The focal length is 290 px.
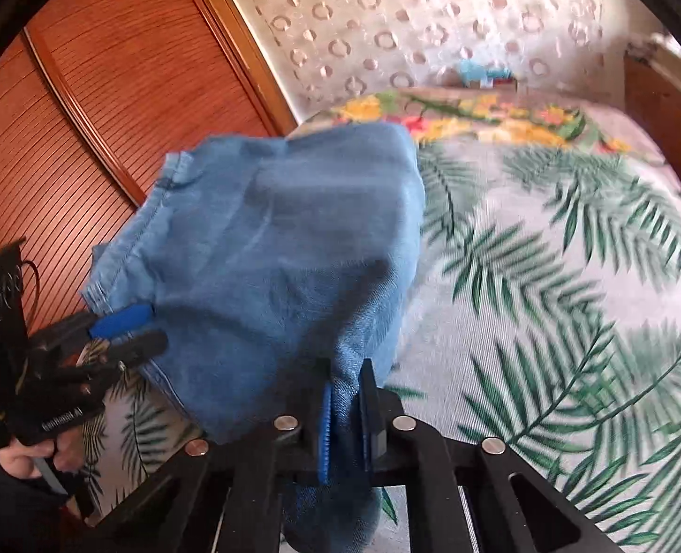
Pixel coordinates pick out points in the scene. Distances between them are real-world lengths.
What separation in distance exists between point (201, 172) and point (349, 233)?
0.621ft

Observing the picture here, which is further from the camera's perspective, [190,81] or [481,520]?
[190,81]

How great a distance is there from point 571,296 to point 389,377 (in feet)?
0.37

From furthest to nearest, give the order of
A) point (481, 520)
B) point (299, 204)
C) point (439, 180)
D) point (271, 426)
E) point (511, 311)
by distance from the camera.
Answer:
point (439, 180) → point (299, 204) → point (511, 311) → point (271, 426) → point (481, 520)

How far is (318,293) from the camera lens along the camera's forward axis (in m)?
0.13

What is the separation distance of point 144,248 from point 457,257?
9.65 inches

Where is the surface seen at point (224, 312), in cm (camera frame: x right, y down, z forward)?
(-6.2, 1.9, 14.5)

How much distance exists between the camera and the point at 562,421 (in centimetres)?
9.0

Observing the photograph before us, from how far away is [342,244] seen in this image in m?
0.15

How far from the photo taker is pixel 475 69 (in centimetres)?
122.2

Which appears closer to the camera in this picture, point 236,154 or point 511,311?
point 511,311

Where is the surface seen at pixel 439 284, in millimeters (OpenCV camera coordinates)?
(57, 4, 160)

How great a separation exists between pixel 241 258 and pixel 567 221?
0.22m

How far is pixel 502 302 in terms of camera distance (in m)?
0.14

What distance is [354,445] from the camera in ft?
0.30

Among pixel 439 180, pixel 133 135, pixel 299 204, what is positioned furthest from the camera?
pixel 133 135

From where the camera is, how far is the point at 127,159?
62.5 cm

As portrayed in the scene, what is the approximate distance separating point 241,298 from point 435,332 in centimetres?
10.4

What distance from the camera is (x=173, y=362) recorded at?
0.470 ft

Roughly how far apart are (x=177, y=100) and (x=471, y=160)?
0.97 metres

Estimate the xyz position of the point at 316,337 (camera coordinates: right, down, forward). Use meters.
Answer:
(-0.010, 0.026, 0.123)

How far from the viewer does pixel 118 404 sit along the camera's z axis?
0.596 feet

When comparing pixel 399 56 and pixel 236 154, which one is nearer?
pixel 236 154
